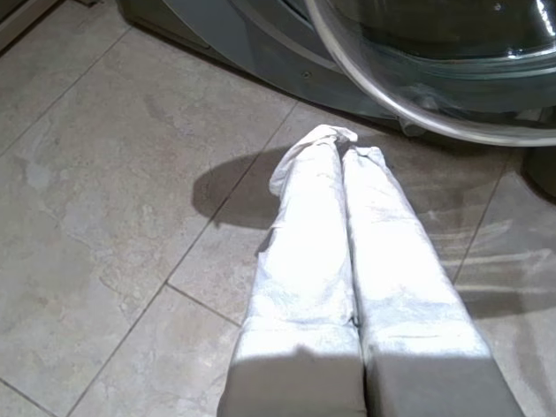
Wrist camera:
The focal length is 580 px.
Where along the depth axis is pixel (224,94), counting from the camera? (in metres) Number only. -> 0.956
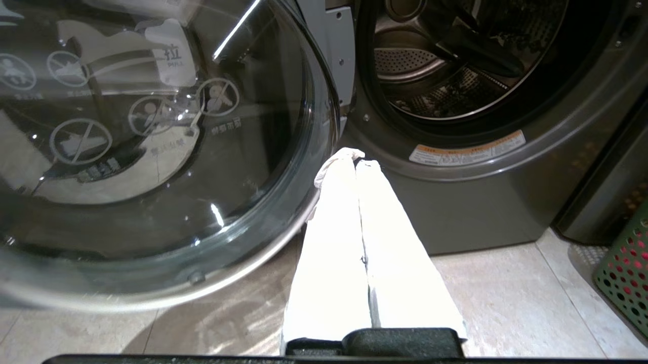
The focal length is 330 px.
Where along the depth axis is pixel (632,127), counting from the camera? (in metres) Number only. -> 0.691
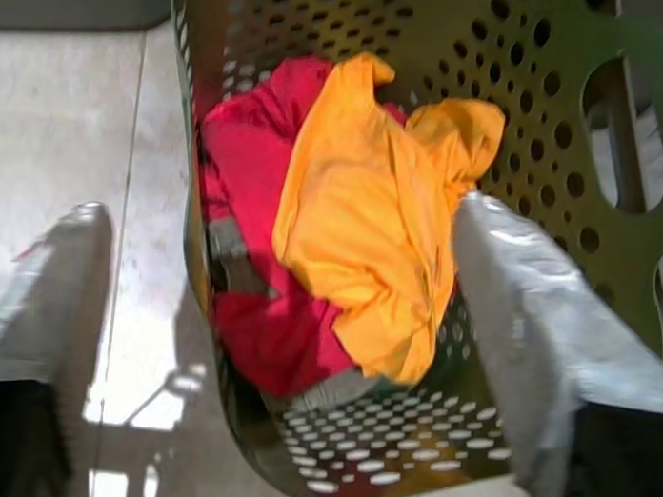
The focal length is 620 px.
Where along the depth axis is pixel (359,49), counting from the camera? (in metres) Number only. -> 0.608
